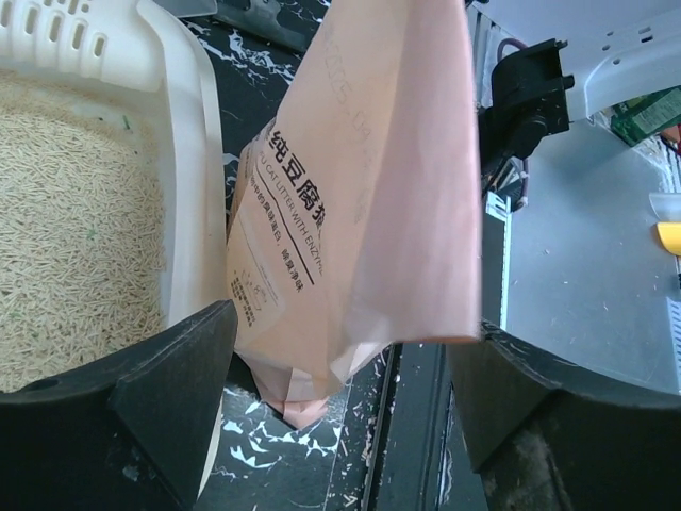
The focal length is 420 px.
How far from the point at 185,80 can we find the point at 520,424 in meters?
0.265

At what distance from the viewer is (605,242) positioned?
61.4cm

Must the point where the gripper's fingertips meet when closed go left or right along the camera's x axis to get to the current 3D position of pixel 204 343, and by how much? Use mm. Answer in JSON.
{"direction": "left", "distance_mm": 36}

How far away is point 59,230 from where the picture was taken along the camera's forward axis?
0.921 feet

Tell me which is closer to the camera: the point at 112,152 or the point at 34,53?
the point at 34,53

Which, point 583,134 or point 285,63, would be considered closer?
point 285,63

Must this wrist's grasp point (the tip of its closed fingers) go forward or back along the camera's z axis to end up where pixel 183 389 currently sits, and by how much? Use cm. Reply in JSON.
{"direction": "back", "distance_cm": 4.8}

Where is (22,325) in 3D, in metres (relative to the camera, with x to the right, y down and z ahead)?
(-0.198, 0.041, 0.254)

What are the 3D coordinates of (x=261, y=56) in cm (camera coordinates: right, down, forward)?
(-8.5, -21.2, 43.1)

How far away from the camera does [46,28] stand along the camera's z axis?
25.1cm

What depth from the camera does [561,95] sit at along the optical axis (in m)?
0.379

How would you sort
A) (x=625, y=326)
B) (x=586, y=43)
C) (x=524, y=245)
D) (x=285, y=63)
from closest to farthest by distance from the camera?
(x=586, y=43) → (x=285, y=63) → (x=524, y=245) → (x=625, y=326)

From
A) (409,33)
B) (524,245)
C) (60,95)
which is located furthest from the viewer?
(524,245)

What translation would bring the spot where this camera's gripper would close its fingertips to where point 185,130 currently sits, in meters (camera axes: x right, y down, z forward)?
(-0.084, -0.090, 0.076)

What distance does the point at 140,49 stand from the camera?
268 mm

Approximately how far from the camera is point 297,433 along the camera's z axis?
0.326m

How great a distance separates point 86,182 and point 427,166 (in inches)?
11.71

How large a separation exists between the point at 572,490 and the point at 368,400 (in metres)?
0.326

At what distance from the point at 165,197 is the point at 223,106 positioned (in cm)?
11.5

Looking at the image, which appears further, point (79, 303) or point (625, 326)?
point (625, 326)

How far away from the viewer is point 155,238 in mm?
318

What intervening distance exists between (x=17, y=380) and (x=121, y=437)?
23.7cm

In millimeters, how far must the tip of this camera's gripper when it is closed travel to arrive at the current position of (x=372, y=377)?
258

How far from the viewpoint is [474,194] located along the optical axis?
0.086 m

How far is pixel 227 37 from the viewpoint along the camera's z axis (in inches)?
16.53

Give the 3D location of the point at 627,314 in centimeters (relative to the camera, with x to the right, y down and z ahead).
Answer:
(40.2, 7.8, 57.9)

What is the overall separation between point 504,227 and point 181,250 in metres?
0.434
